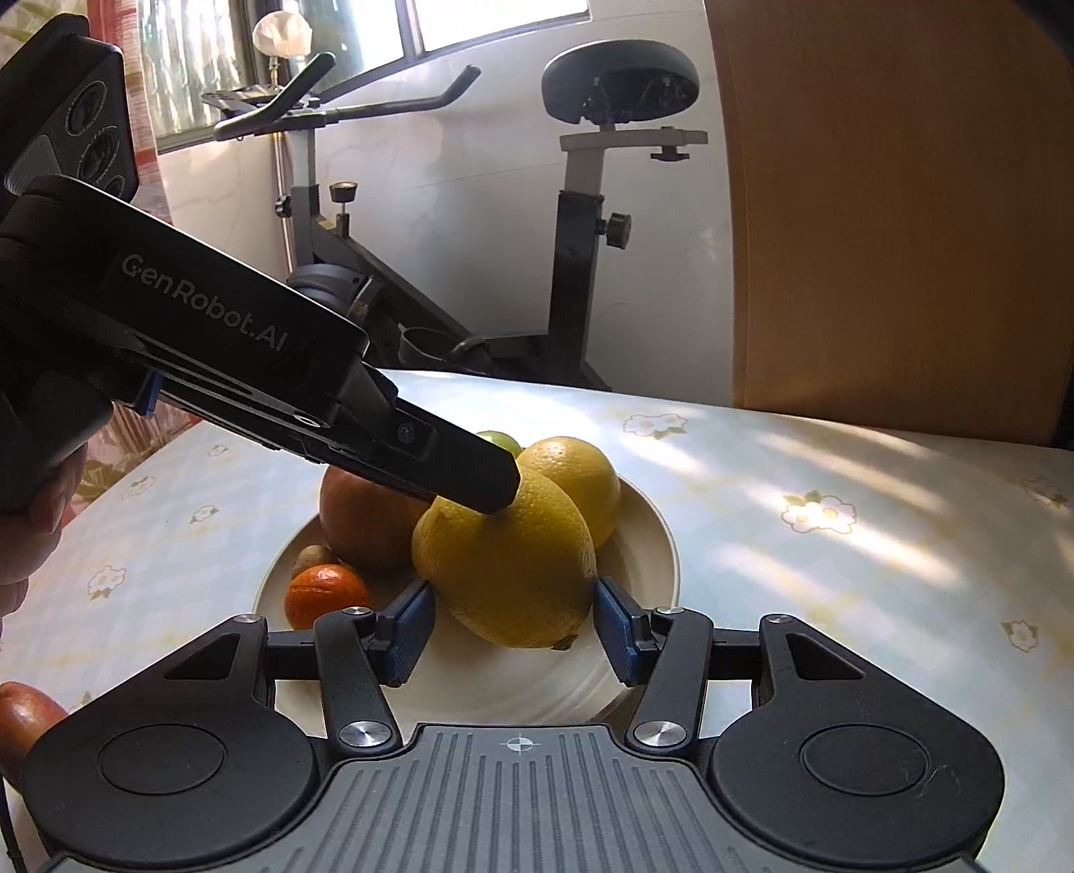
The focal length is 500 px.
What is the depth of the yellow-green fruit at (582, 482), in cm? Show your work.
Real size ≈ 5.0 cm
Endpoints: (543, 440), (618, 520)
Size in pixels = √((618 − 543)² + (520 − 440)²) = 110 px
Distance = focal length × real size / size in pixels = 500 × 5.0 / 110 = 22.7 cm
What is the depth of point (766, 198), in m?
0.277
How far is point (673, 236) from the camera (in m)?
0.848
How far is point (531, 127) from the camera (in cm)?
83.7
